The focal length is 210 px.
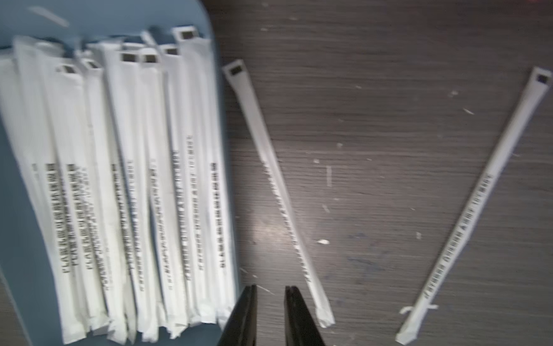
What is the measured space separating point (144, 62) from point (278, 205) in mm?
141

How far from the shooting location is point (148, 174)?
17.2 centimetres

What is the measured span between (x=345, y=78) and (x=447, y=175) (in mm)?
108

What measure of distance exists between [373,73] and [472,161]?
0.330ft

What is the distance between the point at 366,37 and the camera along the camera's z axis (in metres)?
0.149

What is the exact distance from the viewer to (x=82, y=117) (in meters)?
0.164

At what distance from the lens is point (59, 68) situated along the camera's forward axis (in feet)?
0.513

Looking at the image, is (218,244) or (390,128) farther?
(218,244)

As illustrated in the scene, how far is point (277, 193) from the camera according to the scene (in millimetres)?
179

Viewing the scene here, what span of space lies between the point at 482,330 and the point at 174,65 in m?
0.342

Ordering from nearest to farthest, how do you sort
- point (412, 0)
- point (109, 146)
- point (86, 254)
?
point (412, 0) < point (109, 146) < point (86, 254)

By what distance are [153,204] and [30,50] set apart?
0.131m

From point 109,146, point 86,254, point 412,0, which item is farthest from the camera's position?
point 86,254

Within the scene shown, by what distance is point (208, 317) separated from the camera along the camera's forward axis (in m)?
0.203

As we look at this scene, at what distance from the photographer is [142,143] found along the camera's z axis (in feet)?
0.547

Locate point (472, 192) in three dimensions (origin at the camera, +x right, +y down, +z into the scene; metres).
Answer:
(0.156, 0.015, 0.168)

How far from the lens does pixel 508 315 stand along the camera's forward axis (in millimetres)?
192

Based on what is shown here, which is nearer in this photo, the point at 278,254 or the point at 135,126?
the point at 135,126

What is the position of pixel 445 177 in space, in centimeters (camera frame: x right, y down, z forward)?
(13.4, 0.3, 16.7)

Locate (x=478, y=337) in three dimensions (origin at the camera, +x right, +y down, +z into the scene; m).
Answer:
(0.192, 0.145, 0.199)

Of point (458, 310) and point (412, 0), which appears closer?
point (412, 0)

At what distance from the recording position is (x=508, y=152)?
0.522ft

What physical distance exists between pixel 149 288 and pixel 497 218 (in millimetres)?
305
